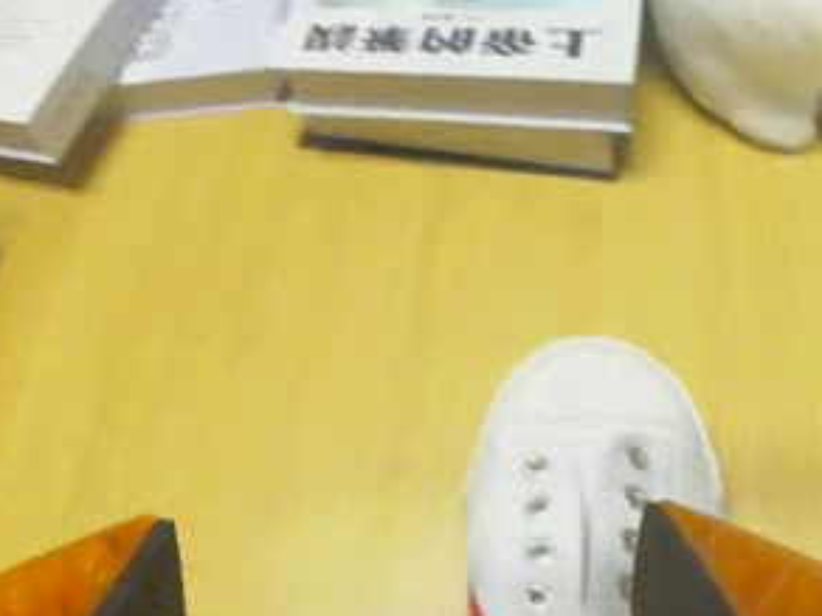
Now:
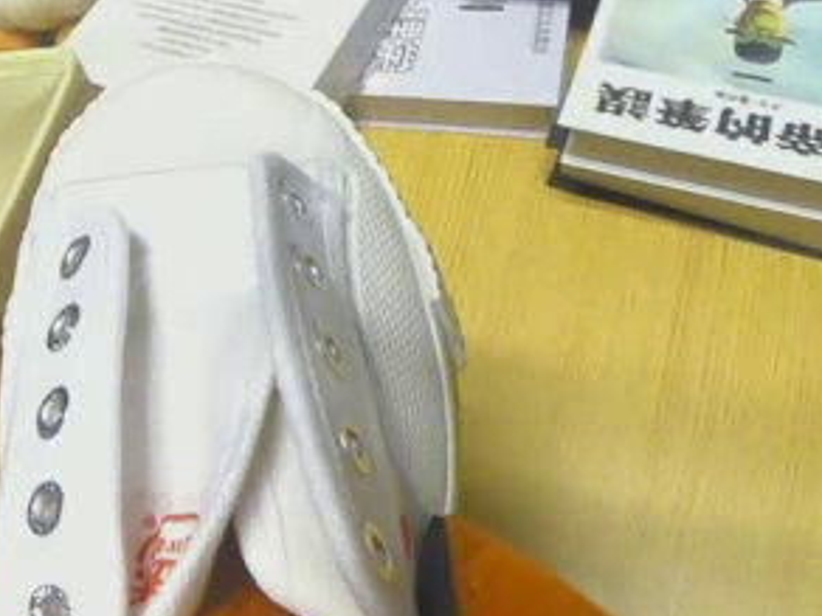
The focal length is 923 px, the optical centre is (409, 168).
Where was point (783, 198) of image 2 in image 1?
[504, 108]
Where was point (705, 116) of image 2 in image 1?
[408, 38]
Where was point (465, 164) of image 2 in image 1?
[229, 140]
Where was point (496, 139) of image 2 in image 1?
[255, 112]
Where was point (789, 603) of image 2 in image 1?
hidden
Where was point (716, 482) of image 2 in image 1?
[474, 413]
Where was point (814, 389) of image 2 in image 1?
[577, 306]
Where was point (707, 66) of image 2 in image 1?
out of view
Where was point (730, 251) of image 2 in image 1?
[481, 183]
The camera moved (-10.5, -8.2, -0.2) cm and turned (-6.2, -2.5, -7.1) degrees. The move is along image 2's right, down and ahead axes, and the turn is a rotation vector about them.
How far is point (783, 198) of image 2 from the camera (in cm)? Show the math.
Match in image 1: (504, 108)
Lens distortion: too large to triangulate
Estimated depth ≈ 39.4 cm
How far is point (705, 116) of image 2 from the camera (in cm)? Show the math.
Match in image 1: (408, 38)
Lens distortion: too large to triangulate
Estimated depth ≈ 39.8 cm
